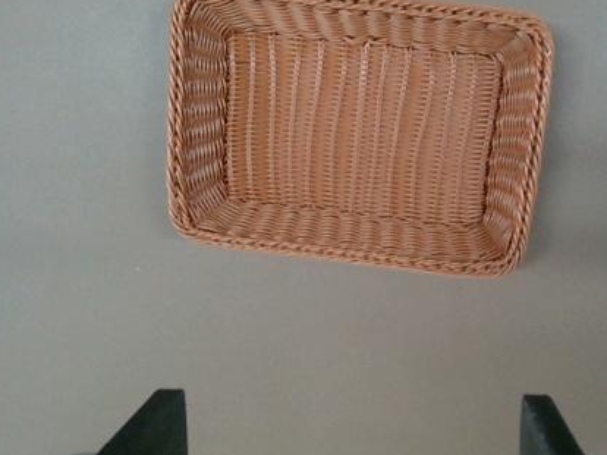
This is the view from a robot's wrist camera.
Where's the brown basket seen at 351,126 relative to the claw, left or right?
For the brown basket seen at 351,126, it's left.
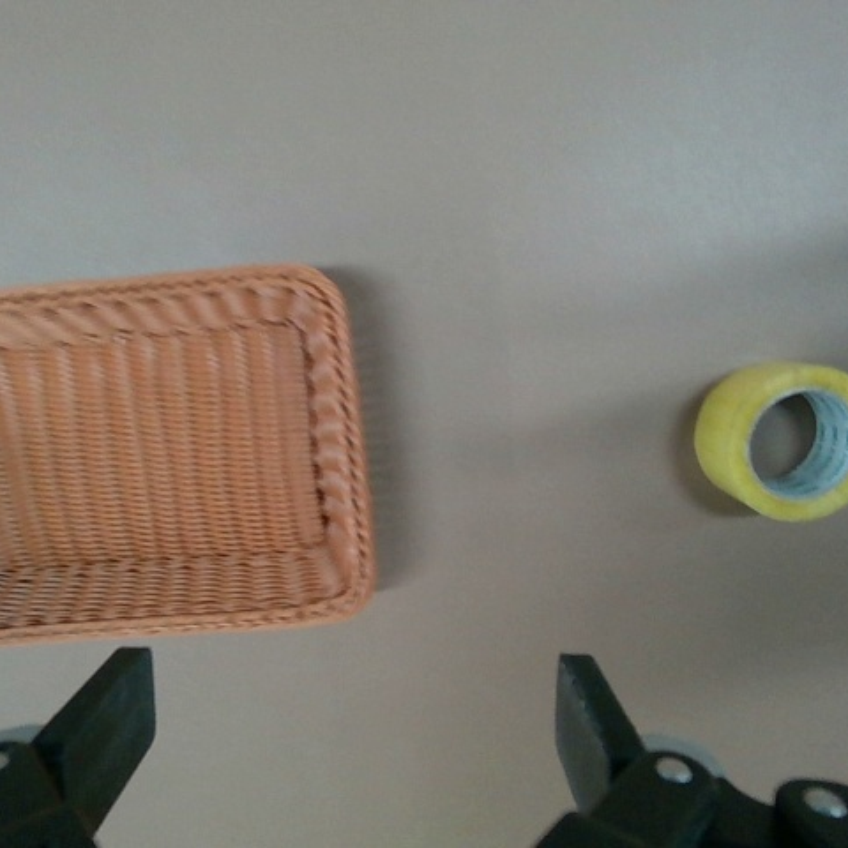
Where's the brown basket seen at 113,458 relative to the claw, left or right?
For the brown basket seen at 113,458, it's left.
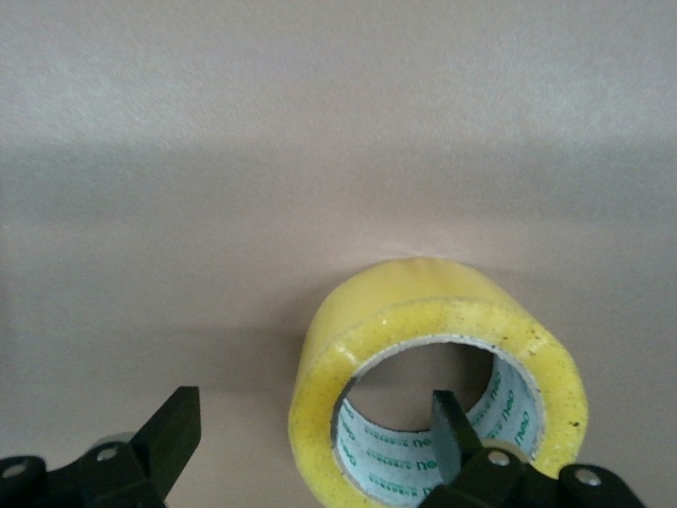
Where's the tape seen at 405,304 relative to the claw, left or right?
For the tape seen at 405,304, it's right.
